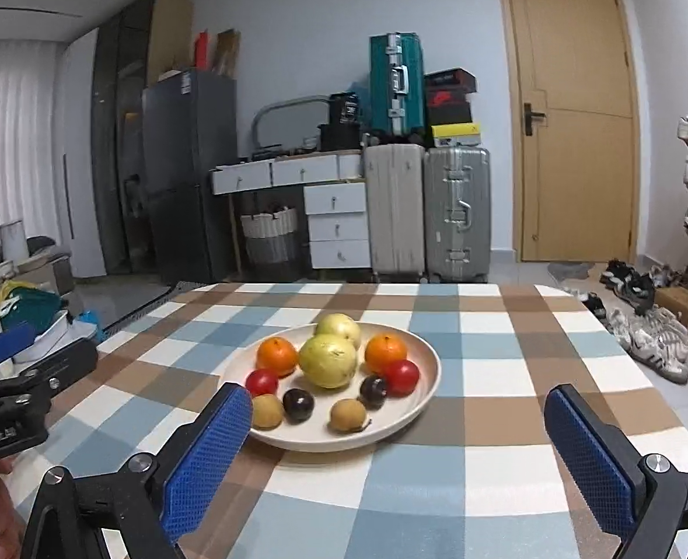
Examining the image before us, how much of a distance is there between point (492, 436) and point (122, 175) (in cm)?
304.3

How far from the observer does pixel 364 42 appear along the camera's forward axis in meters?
2.199

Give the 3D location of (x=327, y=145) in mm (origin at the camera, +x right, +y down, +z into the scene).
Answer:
(-117, -814, 2076)

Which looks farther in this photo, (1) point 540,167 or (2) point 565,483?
(1) point 540,167

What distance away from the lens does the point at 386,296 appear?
521 millimetres

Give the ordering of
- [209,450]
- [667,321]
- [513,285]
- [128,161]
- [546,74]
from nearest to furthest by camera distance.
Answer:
[209,450] < [513,285] < [667,321] < [546,74] < [128,161]

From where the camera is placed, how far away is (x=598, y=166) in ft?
6.453

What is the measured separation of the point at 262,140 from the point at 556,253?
229.5 cm

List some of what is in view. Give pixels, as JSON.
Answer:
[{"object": "beige plate", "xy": [416, 398]}]

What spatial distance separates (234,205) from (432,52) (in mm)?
1772

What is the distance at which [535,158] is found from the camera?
6.925ft

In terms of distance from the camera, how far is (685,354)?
759mm

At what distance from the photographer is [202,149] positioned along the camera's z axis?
85.59 inches

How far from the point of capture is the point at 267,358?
0.317 m

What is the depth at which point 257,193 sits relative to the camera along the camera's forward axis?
241.8 cm

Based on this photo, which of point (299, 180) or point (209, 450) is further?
point (299, 180)

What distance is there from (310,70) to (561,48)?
6.109 ft

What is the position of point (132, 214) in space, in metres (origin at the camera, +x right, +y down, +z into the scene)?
(-1.715, -0.518, 2.486)
